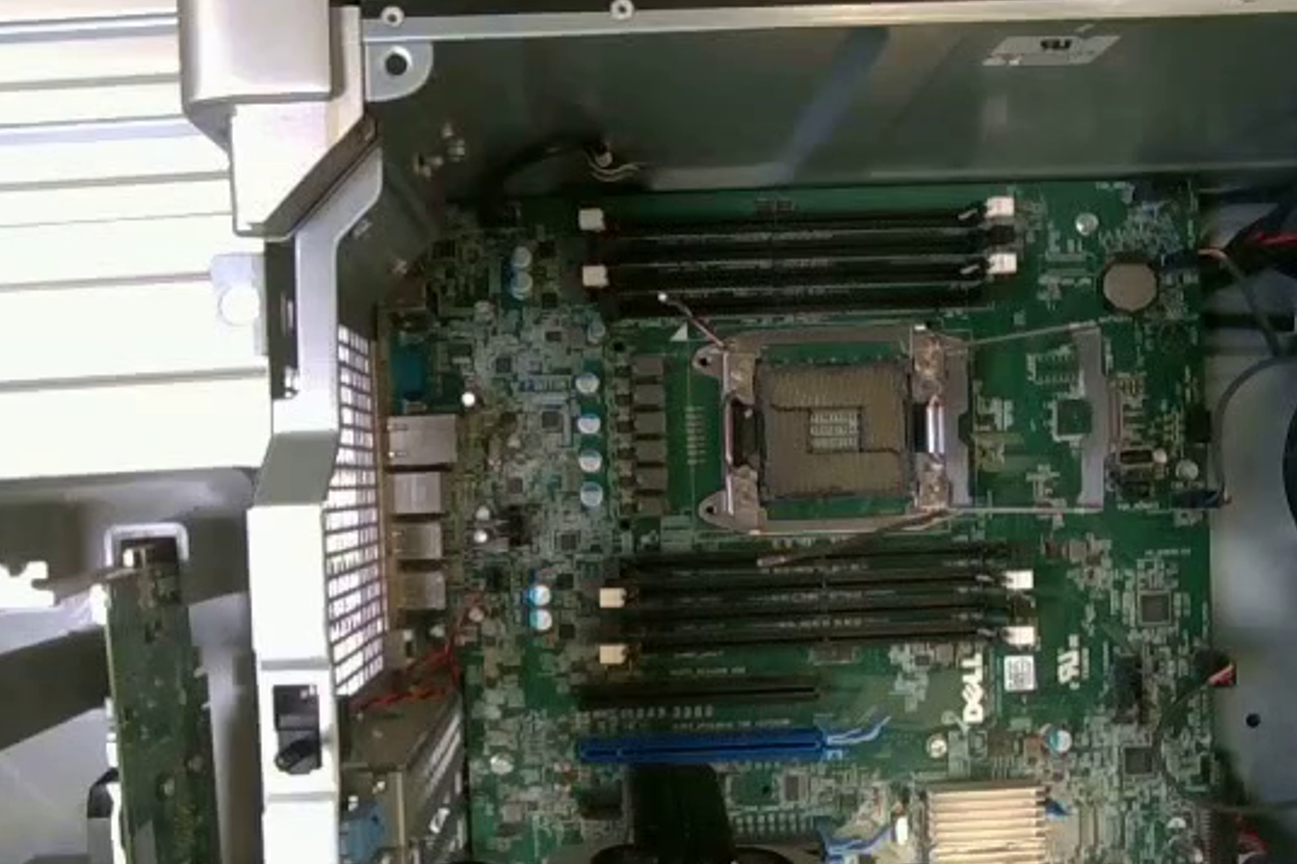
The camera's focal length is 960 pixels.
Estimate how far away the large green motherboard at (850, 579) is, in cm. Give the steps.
Physical size ≈ 28.6 cm
Edge pixels: (447, 589), (1207, 571)
Apparent size = √((1207 − 447)² + (589 − 571)²) = 760 px
Depth = focal length × physical size ÷ apparent size = 960 × 28.6 ÷ 760 = 36.1 cm
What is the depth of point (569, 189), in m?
0.34
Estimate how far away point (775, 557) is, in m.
0.35
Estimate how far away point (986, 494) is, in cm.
35.5
